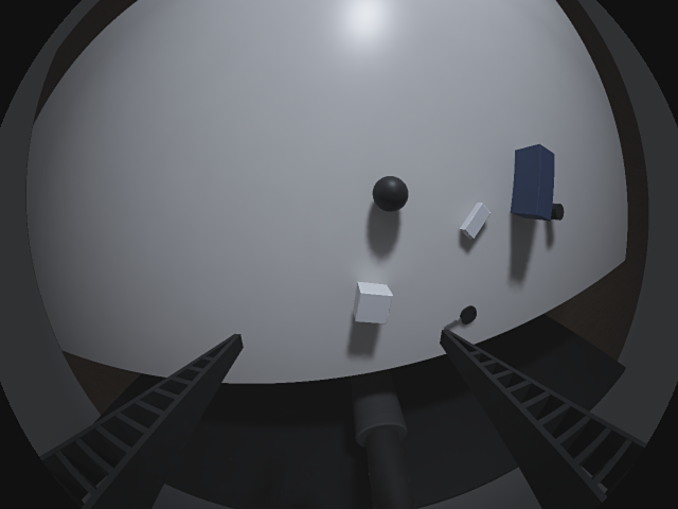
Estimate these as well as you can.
**Question:** The block at pixel column 475, row 221 — depth?
**Answer:** approx. 8.9 in

**Question:** The key at pixel column 464, row 317 — depth?
**Answer:** approx. 10.3 in

**Question:** The cube at pixel column 372, row 302 — depth?
**Answer:** approx. 8.7 in

**Question:** The ball at pixel column 390, row 193 — depth?
**Answer:** approx. 7.8 in

**Question:** Point column 305, row 311 — depth?
**Answer:** approx. 10.2 in

**Question:** The cap at pixel column 557, row 211 — depth?
**Answer:** approx. 8.3 in

